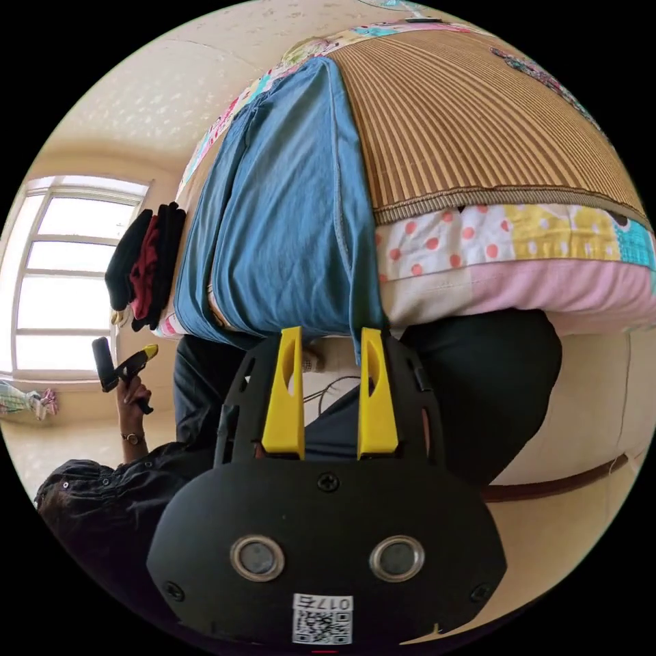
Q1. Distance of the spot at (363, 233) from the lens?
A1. 13.5 cm.

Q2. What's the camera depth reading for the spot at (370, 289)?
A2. 15.0 cm.

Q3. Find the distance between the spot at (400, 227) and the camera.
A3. 12.6 cm.

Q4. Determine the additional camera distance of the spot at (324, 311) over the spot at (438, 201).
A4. 7.7 cm.

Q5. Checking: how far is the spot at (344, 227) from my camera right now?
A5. 14.3 cm.

